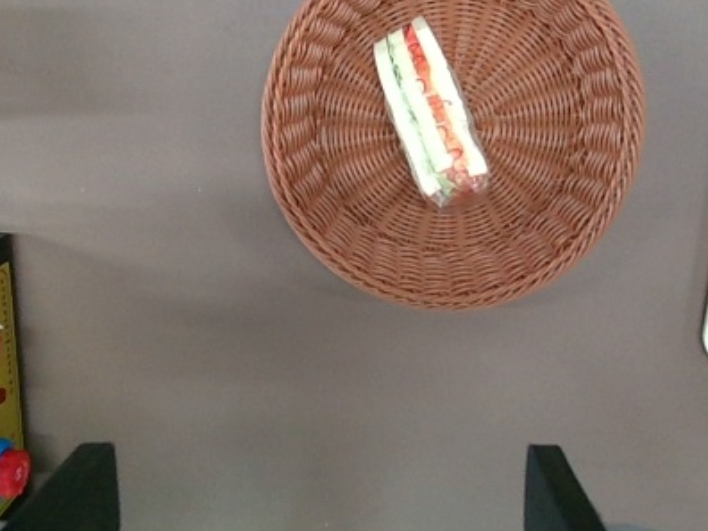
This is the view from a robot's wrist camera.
Depth reading at the surface at x=319, y=240?
Options: 22 inches | 45 inches

22 inches

What is the distance between the camera and the sandwich at x=431, y=111?
Options: 19 inches | 39 inches

19 inches

Estimate how far the reddish-brown wicker basket at x=319, y=204 lies from the surface at x=56, y=263 in the physical scene.
Options: 16 inches | 10 inches

10 inches

Is the surface at x=22, y=396 nearer to the camera than the reddish-brown wicker basket at x=319, y=204, or the other way round?
Options: the surface at x=22, y=396 | the reddish-brown wicker basket at x=319, y=204

the reddish-brown wicker basket at x=319, y=204

The surface at x=446, y=249 — depth?
Options: 23 inches | 38 inches

23 inches

What is the direct line distance between the sandwich at x=431, y=111 and the surface at x=653, y=244?
Options: 10 inches | 16 inches | 6 inches | 4 inches

10 inches

Any idea how far the surface at x=446, y=249 is from the surface at x=22, y=396?
Options: 17 inches | 11 inches | 5 inches | 7 inches

17 inches

Can you tell how far the surface at x=653, y=244 is from the camera?
Options: 5 inches | 24 inches | 8 inches | 14 inches

24 inches

